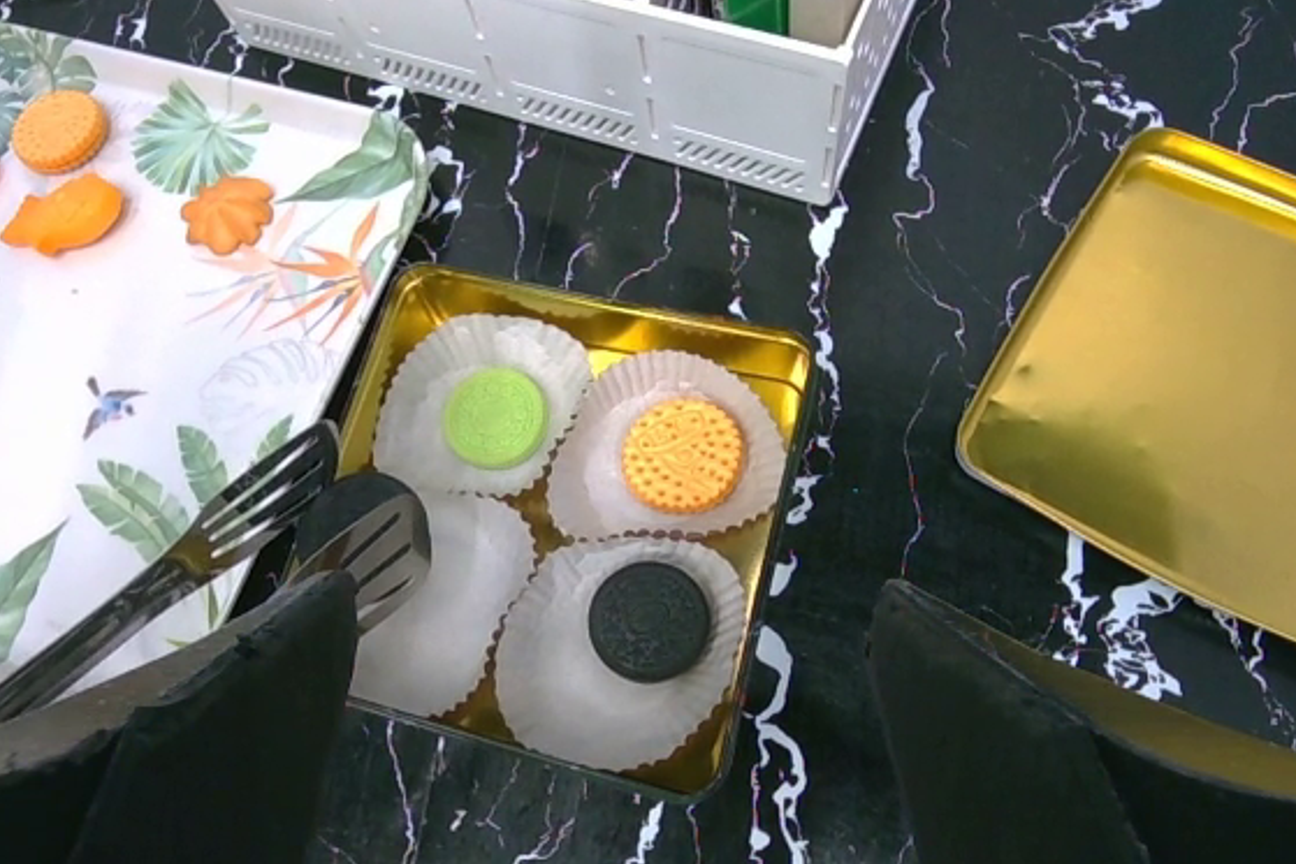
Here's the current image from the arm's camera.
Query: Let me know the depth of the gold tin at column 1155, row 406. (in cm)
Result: 35.5
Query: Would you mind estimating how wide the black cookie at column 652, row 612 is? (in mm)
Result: 46
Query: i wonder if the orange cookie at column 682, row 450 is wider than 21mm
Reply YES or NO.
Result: YES
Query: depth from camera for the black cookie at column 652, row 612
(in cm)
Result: 34.1
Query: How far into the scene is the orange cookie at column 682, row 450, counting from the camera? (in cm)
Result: 36.1
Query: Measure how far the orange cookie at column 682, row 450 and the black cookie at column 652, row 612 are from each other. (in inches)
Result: 2.6
